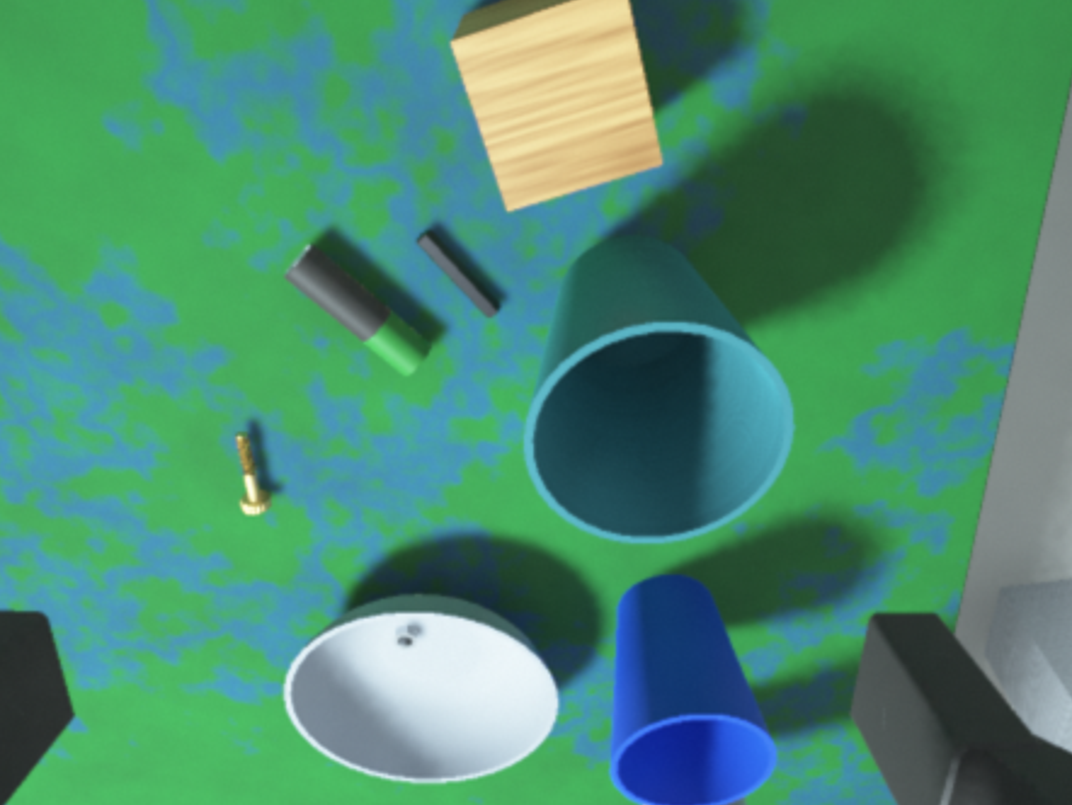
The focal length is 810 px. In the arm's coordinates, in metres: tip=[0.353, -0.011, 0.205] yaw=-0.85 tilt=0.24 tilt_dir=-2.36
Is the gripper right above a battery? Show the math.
Battery: pixel (357, 309)
Where the gripper would land: (505, 185)
Offset right in the picture ≈ -0.062 m
Offset up in the picture ≈ -0.064 m
Picture right, in the arm's axes = (cos(yaw), sin(yaw)) = (cos(-0.85), sin(-0.85)) = (0.660, -0.751)
Picture up, in the arm's axes = (-sin(yaw), cos(yaw)) = (0.751, 0.660)
Move = offset right × picture right + offset up × picture up = -0.062 × (0.660, -0.751) + (-0.064) × (0.751, 0.660) = (-0.089, 0.004) m
Goal = tip + move = (0.353, -0.011) + (-0.089, 0.004) = (0.264, -0.007) m
Length of the move = √((-0.089)² + 0.004²) = 0.089 m
Lined up (within 0.02 m)? 0.089 ≥ 0.02, so no
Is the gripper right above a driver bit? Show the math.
Driver bit: pixel (459, 272)
Where the gripper would land: (505, 185)
Offset right in the picture ≈ -0.021 m
Offset up in the picture ≈ -0.051 m
Picture right, in the arm's axes = (cos(yaw), sin(yaw)) = (cos(-0.85), sin(-0.85)) = (0.660, -0.751)
Picture up, in the arm's axes = (-sin(yaw), cos(yaw)) = (0.751, 0.660)
Move = offset right × picture right + offset up × picture up = -0.021 × (0.660, -0.751) + (-0.051) × (0.751, 0.660) = (-0.052, -0.018) m
Goal = tip + move = (0.353, -0.011) + (-0.052, -0.018) = (0.301, -0.029) m
Length of the move = √((-0.052)² + (-0.018)²) = 0.055 m
Lined up (within 0.02 m)? 0.055 ≥ 0.02, so no
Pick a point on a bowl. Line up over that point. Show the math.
Bowl: pixel (423, 692)
Where the gripper would land: (505, 185)
Offset right in the picture ≈ -0.059 m
Offset up in the picture ≈ -0.332 m
Picture right, in the arm's axes = (cos(yaw), sin(yaw)) = (cos(-0.85), sin(-0.85)) = (0.660, -0.751)
Picture up, in the arm's axes = (-sin(yaw), cos(yaw)) = (0.751, 0.660)
Move = offset right × picture right + offset up × picture up = -0.059 × (0.660, -0.751) + (-0.332) × (0.751, 0.660) = (-0.288, -0.175) m
Goal = tip + move = (0.353, -0.011) + (-0.288, -0.175) = (0.065, -0.186) m
Length of the move = √((-0.288)² + (-0.175)²) = 0.337 m
Lined up to begin with (within 0.02 m)? 0.337 ≥ 0.02, so no
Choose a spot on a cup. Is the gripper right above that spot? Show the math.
Cup: pixel (651, 401)
Where the gripper would land: (505, 185)
Offset right in the picture ≈ 0.061 m
Offset up in the picture ≈ -0.100 m
Picture right, in the arm's axes = (cos(yaw), sin(yaw)) = (cos(-0.85), sin(-0.85)) = (0.660, -0.751)
Picture up, in the arm's axes = (-sin(yaw), cos(yaw)) = (0.751, 0.660)
Move = offset right × picture right + offset up × picture up = 0.061 × (0.660, -0.751) + (-0.100) × (0.751, 0.660) = (-0.035, -0.112) m
Goal = tip + move = (0.353, -0.011) + (-0.035, -0.112) = (0.318, -0.123) m
Length of the move = √((-0.035)² + (-0.112)²) = 0.117 m
Lined up (within 0.02 m)? 0.117 ≥ 0.02, so no
